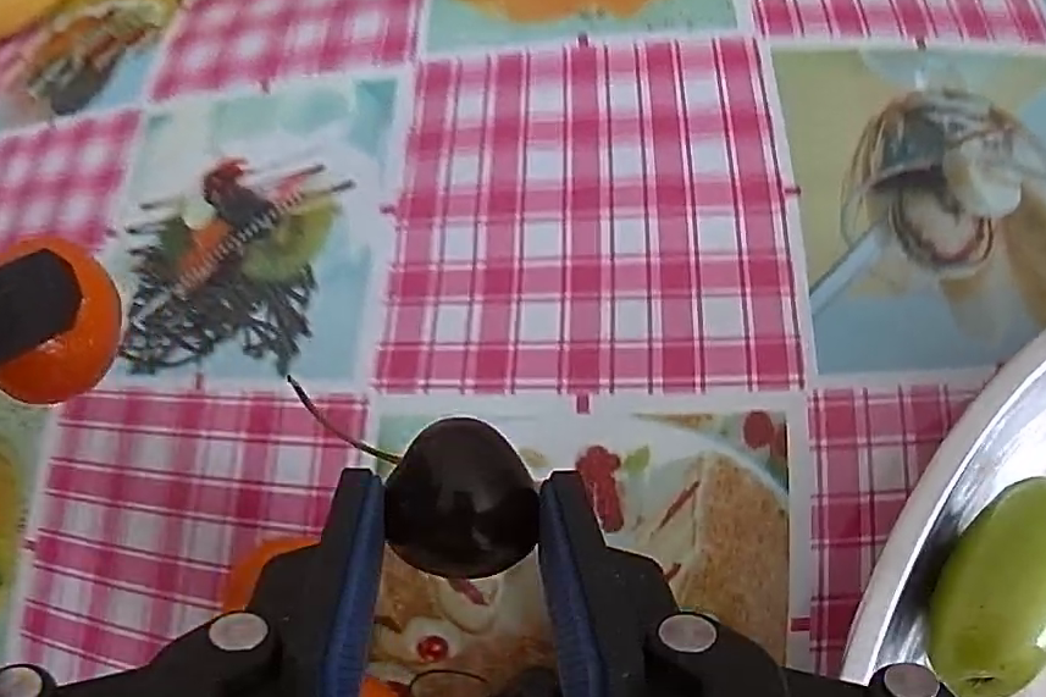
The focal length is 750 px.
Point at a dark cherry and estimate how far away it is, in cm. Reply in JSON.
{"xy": [461, 503], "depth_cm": 12.0}
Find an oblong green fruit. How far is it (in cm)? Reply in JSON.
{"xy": [1003, 592], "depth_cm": 12.3}
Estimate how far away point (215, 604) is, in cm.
20.4
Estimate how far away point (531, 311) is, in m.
0.219
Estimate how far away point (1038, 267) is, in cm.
17.9
